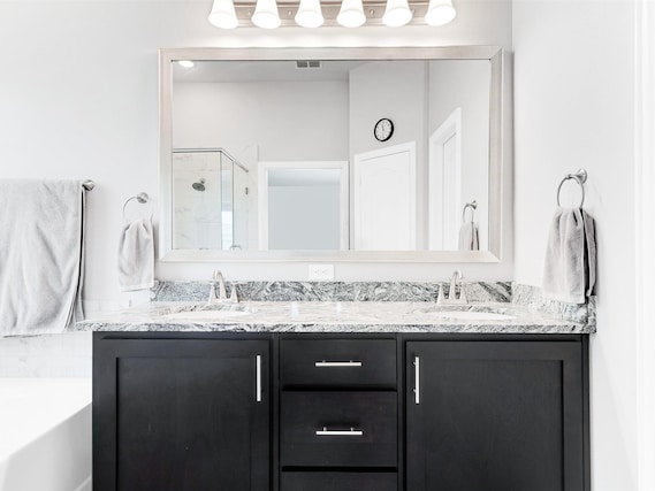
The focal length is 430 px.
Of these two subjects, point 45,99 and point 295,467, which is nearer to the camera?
point 295,467

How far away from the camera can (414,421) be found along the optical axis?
1.40 metres

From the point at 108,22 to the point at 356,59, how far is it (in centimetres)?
122

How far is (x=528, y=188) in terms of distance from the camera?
6.05 ft

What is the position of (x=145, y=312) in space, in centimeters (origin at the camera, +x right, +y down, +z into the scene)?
(-73, 27, 170)

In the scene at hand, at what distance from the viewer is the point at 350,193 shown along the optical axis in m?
2.01

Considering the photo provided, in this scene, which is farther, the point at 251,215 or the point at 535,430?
the point at 251,215

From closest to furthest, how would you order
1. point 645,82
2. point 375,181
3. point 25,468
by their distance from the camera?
point 645,82 < point 25,468 < point 375,181

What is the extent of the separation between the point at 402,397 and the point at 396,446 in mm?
161

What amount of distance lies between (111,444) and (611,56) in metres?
2.00

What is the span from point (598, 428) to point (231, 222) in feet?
5.33

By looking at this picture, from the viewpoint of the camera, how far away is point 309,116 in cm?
201

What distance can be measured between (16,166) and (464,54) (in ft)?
7.27

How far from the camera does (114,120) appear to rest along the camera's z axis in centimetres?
206

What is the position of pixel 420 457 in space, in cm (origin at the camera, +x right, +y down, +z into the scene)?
(30, 69, 140)

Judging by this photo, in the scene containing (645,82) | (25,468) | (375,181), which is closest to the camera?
(645,82)

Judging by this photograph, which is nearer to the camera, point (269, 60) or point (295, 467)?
point (295, 467)

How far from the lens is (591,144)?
4.53 ft

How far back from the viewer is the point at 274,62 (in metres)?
2.03

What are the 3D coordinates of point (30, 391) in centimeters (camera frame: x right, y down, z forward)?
(-135, 66, 192)

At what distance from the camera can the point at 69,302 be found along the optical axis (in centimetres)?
197

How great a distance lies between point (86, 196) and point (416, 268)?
1.63 metres

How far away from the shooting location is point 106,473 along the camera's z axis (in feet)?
4.65
